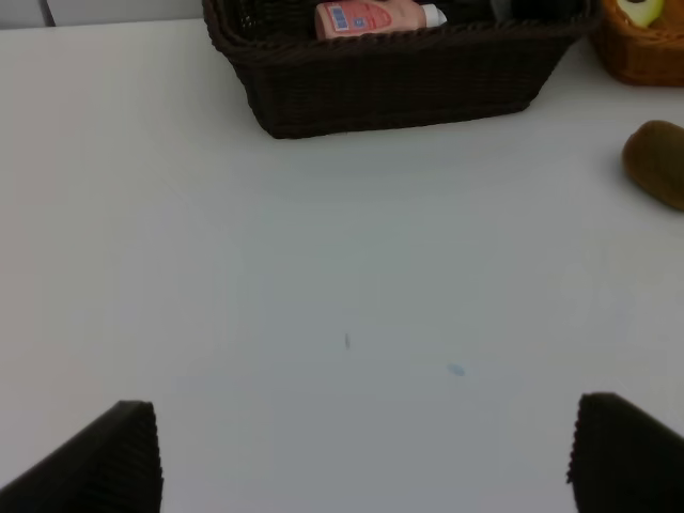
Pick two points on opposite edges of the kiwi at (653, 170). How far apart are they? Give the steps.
Physical size ≈ 5.9 cm
Edge pixels: (653, 121), (653, 197)
Size in the image = 197 - 121 = 76 px
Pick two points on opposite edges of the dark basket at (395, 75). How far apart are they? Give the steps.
Physical size ≈ 25.3 cm
Edge pixels: (235, 68), (553, 68)
Size in the image = 553 - 235 = 318 px
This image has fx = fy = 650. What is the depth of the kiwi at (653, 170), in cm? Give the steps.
Depth = focal length * physical size / size in the image = 650 * 5.9 / 76 = 50.5 cm
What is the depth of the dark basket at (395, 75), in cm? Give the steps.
Depth = focal length * physical size / size in the image = 650 * 25.3 / 318 = 51.7 cm
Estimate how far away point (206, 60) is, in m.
0.605
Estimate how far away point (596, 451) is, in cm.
11.1
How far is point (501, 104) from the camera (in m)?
0.557
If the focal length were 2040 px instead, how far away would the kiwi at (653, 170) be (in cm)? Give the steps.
Depth = focal length * physical size / size in the image = 2040 * 5.9 / 76 = 158.4 cm
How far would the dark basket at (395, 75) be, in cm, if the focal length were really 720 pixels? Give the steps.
Depth = focal length * physical size / size in the image = 720 * 25.3 / 318 = 57.3 cm
